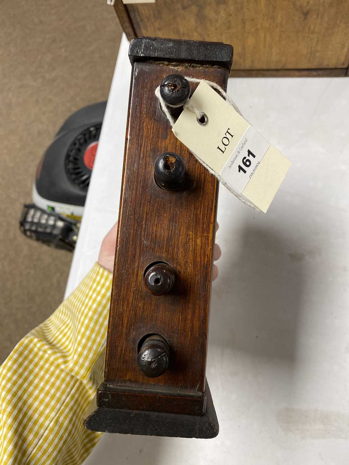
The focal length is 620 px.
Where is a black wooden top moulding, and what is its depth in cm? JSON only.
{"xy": [180, 51], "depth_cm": 47.3}
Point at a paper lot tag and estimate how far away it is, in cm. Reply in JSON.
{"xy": [231, 148], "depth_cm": 47.5}
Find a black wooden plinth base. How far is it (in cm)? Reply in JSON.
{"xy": [155, 422], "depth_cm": 47.2}
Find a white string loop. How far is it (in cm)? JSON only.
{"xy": [199, 116], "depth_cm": 45.9}
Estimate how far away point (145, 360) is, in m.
0.44
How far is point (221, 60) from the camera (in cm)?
47.1
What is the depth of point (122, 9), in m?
0.67
